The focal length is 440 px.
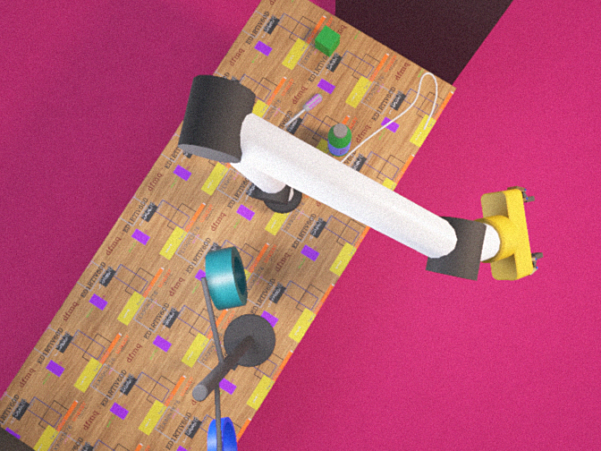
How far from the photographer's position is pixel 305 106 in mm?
1080

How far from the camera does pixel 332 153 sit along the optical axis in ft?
3.52

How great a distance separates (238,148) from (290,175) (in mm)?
70

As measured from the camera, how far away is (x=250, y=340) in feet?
3.35

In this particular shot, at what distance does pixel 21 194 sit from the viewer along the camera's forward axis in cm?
192.2

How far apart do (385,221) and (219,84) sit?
263mm

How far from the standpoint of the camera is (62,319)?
1.10 m

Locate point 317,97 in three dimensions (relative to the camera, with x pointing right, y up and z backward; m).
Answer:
(0.041, 0.314, -1.079)

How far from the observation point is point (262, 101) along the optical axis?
1107mm

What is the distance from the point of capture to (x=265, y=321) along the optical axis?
1.05 m

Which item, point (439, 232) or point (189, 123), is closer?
point (189, 123)

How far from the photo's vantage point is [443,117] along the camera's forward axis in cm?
183.4

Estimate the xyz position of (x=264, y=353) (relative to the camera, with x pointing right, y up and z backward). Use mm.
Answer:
(-85, -305, -1049)

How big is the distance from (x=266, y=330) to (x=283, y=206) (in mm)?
299

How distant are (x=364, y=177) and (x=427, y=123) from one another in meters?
0.59

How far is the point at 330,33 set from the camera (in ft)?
3.49

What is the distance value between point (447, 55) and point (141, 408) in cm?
149.9

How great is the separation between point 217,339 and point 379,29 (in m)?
1.41

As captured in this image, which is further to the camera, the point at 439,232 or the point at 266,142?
the point at 439,232

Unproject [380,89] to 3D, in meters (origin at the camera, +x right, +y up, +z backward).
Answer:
(0.201, 0.340, -1.091)
